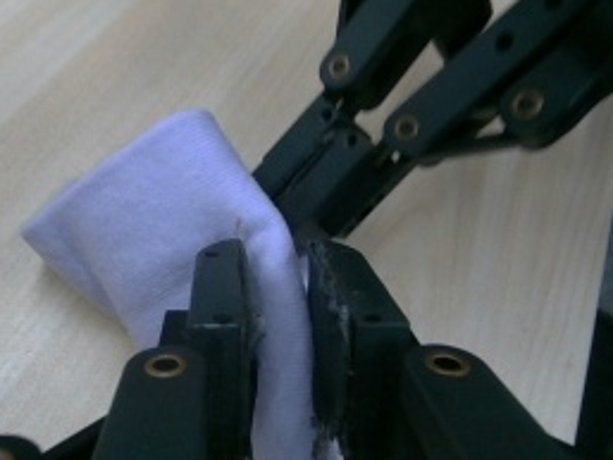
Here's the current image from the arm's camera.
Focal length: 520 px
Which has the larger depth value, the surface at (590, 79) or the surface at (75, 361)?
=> surface at (75, 361)
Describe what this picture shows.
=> Two black robotic grippers are holding a light purple piece of fabric above a pale wood-grain surface.
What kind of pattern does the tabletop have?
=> A light wood grain.
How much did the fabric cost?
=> I can't tell from the photo.
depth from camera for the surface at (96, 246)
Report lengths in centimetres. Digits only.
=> 9.5
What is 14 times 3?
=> 42.
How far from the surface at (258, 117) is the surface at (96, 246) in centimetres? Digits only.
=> 9.6
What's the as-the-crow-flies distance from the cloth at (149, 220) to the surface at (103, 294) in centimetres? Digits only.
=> 3.0
